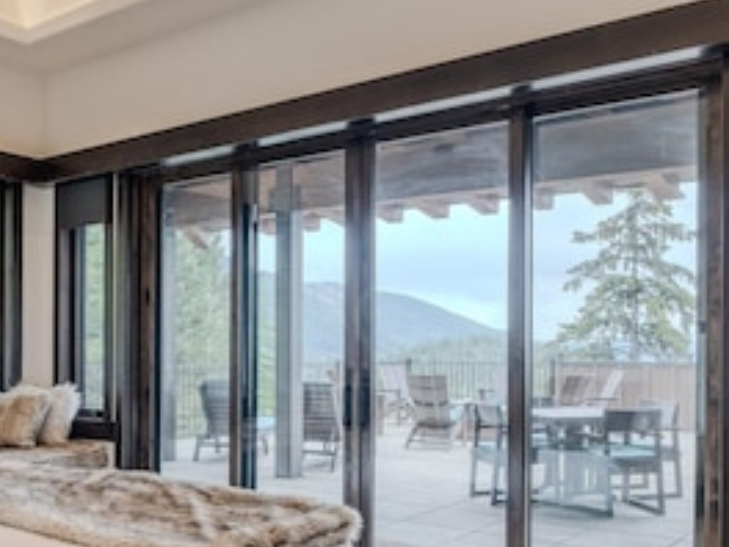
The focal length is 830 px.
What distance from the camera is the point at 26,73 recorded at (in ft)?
19.6

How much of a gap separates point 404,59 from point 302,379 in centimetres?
183

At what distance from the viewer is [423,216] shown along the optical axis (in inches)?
171

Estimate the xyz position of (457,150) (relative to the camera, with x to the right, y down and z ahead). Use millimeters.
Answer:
(456, -604, 4276)

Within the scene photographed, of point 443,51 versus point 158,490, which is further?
point 443,51

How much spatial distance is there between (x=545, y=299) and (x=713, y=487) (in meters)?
1.07

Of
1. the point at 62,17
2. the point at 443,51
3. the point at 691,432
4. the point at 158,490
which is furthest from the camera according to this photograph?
the point at 62,17

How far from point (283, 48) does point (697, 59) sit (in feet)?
7.40

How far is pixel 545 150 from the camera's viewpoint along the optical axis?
3.98m

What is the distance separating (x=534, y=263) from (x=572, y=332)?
0.37 m

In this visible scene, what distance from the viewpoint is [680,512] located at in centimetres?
352

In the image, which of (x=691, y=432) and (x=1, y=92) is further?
(x=1, y=92)

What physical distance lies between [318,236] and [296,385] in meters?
0.87

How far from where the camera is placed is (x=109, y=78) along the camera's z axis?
5.70 m

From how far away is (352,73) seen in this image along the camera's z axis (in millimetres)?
4489

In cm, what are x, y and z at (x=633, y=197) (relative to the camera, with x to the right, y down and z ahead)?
(117, -32, 373)

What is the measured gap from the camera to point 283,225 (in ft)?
16.0

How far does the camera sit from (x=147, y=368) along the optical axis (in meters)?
5.41

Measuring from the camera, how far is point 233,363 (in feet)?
16.3

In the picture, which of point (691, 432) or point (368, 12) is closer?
point (691, 432)

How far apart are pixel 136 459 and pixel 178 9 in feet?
9.26

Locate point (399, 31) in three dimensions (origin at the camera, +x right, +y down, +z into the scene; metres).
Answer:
(0.16, -1.21, 4.34)

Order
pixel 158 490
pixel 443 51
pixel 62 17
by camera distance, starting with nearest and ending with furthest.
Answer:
pixel 158 490, pixel 443 51, pixel 62 17
